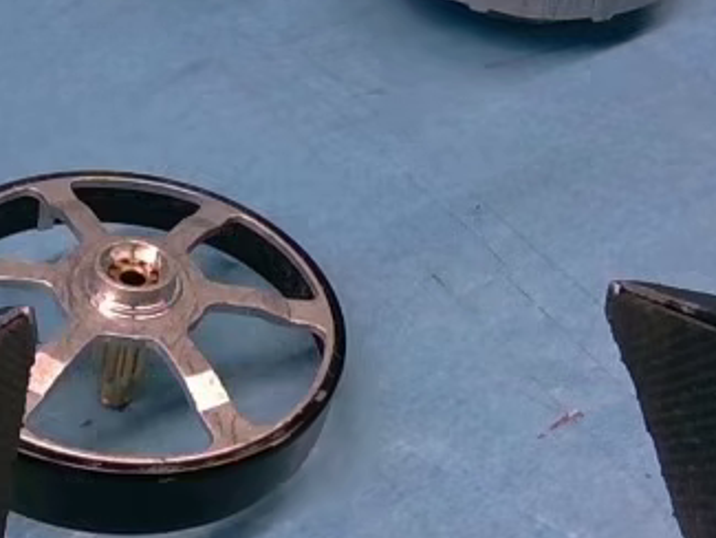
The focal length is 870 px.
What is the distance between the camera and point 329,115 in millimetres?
229

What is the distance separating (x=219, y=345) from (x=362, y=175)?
6.1 cm

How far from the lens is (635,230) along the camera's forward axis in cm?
20.7

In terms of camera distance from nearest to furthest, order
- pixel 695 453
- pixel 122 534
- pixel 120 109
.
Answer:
1. pixel 695 453
2. pixel 122 534
3. pixel 120 109

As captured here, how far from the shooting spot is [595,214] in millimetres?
209

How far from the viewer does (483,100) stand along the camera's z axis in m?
0.235

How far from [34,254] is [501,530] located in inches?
4.32

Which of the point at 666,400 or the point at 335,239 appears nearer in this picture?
the point at 666,400

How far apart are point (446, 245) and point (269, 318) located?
1.99 inches

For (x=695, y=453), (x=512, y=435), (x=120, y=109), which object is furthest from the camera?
(x=120, y=109)

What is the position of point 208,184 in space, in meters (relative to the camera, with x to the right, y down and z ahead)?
(-0.037, -0.021, 0.210)

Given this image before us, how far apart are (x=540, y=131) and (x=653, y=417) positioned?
0.440ft

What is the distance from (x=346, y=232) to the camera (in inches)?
7.91

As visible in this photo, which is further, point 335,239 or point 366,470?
point 335,239

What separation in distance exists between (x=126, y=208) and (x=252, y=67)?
0.074m

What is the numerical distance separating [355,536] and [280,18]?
16.2 cm

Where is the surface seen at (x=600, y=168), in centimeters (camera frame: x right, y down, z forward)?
(5.8, -2.5, 21.9)

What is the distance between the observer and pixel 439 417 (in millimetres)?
173

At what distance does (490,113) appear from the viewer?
232 millimetres

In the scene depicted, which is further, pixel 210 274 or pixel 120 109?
pixel 120 109

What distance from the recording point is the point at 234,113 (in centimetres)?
22.8

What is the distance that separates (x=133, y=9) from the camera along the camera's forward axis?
0.840 feet

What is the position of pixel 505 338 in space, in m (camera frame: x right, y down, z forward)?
(0.030, 0.014, 0.186)
